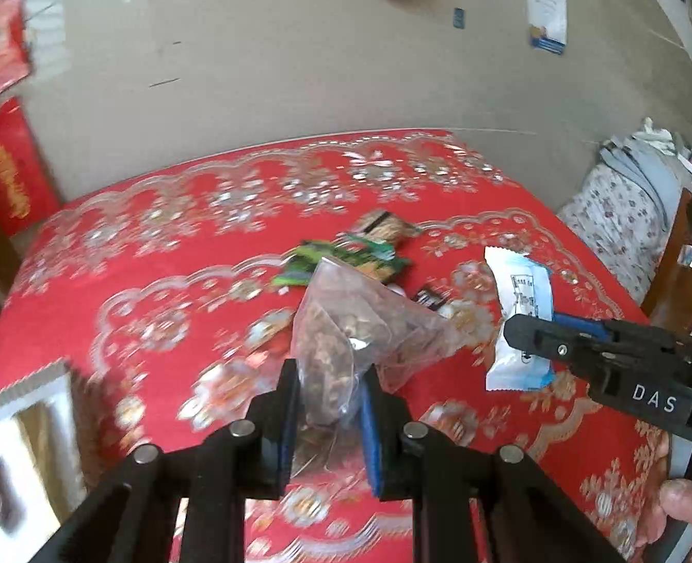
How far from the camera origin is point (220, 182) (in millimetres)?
427

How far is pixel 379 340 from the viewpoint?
124 millimetres

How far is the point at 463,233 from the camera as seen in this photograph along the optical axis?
361 mm

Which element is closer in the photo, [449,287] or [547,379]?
[547,379]

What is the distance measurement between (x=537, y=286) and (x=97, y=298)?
0.401 meters

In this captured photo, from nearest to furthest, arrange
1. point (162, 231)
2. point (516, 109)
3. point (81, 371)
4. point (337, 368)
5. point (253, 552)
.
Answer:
1. point (337, 368)
2. point (253, 552)
3. point (81, 371)
4. point (162, 231)
5. point (516, 109)

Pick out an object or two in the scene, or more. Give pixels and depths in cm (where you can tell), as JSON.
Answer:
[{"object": "silver-edged packet", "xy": [15, 461]}, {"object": "clear zip bag", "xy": [356, 332]}, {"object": "red floral tablecloth", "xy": [175, 269], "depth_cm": 30.1}]

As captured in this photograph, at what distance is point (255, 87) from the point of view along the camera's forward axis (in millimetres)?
451

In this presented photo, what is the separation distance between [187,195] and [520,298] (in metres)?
0.429

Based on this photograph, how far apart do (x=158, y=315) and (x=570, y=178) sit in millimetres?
1270

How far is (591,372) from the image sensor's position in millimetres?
106

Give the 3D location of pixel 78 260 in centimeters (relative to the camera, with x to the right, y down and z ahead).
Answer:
(-35.1, -3.1, 30.8)

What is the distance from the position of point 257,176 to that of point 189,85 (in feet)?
0.695

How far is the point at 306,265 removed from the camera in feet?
0.955

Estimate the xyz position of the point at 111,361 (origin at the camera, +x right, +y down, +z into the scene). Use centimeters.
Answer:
(-20.9, 7.1, 22.1)

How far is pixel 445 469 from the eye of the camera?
63 millimetres

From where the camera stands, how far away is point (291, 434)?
8.4cm

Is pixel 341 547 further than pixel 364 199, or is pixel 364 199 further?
pixel 364 199
